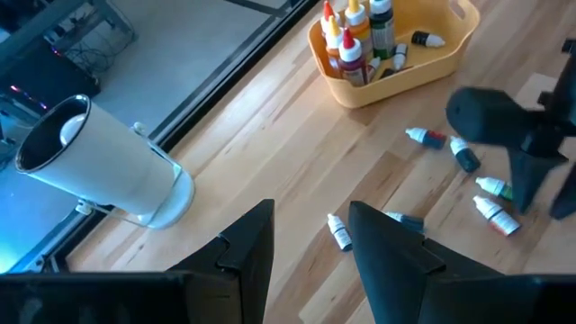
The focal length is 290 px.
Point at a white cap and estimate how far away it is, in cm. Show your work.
Position in the image: (487, 206)
Endpoints: (476, 195), (494, 213)
Apparent size = √((494 − 476)² + (213 − 195)²) = 25 px
True size ≈ 2.6 cm
Distance = focal length × true size / apparent size = 290 × 2.6 / 25 = 30.2 cm
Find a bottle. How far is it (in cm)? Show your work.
Position in the image: (376, 22)
Endpoints: (371, 30), (394, 28)
Apparent size = √((394 − 371)² + (30 − 28)²) = 23 px
True size ≈ 3.2 cm
Distance = focal length × true size / apparent size = 290 × 3.2 / 23 = 40.3 cm
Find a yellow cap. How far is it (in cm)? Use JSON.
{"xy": [333, 25], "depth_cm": 38.7}
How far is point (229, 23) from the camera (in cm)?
254.6
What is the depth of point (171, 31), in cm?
283.3
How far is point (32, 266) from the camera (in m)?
0.482
